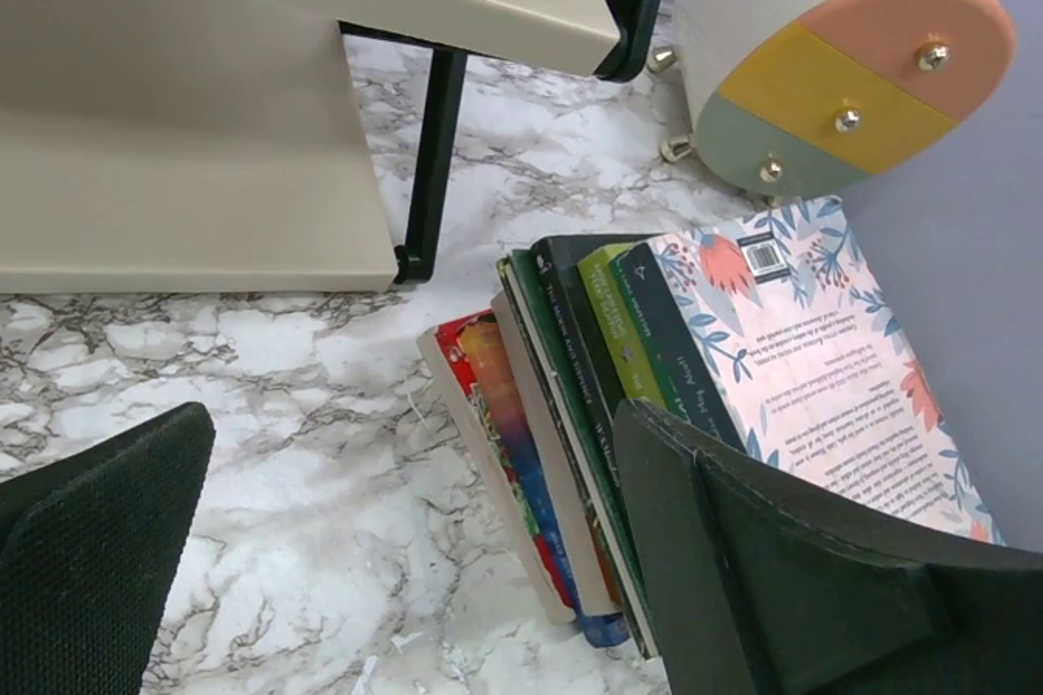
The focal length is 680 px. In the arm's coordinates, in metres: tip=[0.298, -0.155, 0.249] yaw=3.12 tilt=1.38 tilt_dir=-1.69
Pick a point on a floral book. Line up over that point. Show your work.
Floral book: at (783, 321)
Spot straight below the gripper: (211, 564)
Offset right in the image: about 0.201 m
Offset up in the image: about 0.091 m
Image right, in the arm's axes = (cos(yaw), sin(yaw)) = (cos(3.12), sin(3.12)) = (-1.000, 0.022)
Image up, in the arm's axes = (-sin(yaw), cos(yaw)) = (-0.022, -1.000)
Move = offset right * image right + offset up * image up = 0.201 * (-1.000, 0.022) + 0.091 * (-0.022, -1.000) = (-0.203, -0.087) m
New position = tip + move = (0.298, -0.155) + (-0.203, -0.087) = (0.095, -0.242) m
Distance to move = sqrt((-0.203)^2 + (-0.087)^2) = 0.221 m
Lined up before the move (within 0.02 m)? 0.221 >= 0.02, so no
